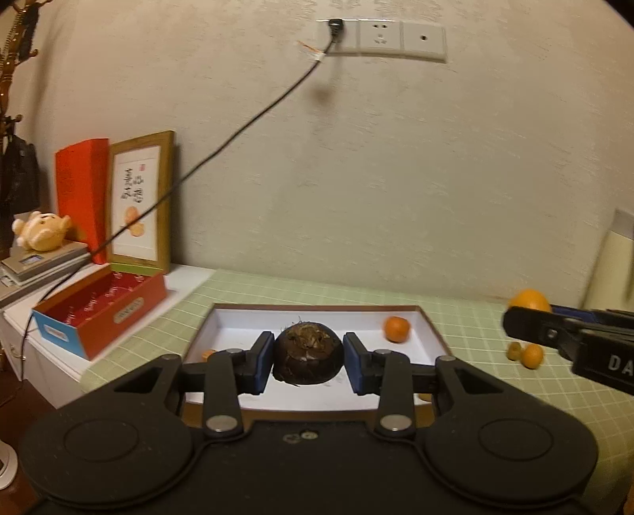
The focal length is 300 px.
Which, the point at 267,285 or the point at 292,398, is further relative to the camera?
the point at 267,285

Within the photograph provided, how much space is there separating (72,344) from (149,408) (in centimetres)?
43.3

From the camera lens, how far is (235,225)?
665mm

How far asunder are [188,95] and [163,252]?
38.9cm

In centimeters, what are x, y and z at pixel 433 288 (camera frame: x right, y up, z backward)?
(26.2, -4.2, -59.6)

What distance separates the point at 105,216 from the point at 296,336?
826 mm

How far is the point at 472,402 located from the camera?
6.3 centimetres

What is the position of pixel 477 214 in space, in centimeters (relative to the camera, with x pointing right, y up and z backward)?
(33.5, 10.9, -52.2)

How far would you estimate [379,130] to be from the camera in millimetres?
520

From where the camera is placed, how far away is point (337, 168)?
1.861 feet

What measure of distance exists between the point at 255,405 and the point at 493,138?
2.006 feet

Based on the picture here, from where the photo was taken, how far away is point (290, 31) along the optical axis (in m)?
0.479

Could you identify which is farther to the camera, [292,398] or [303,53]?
[303,53]

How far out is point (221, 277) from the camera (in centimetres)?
63.8

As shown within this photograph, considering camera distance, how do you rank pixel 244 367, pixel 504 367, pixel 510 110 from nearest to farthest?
pixel 244 367 → pixel 504 367 → pixel 510 110

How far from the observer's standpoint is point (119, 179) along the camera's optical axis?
2.154 feet

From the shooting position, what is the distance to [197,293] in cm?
56.7

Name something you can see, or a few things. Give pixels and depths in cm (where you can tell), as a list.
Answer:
- dark brown round fruit [308, 354]: 13.3 cm
- small orange [396, 329]: 41.8 cm
- red open box [99, 312]
- plush toy [41, 235]
- white-lined brown box [237, 323]: 45.6 cm
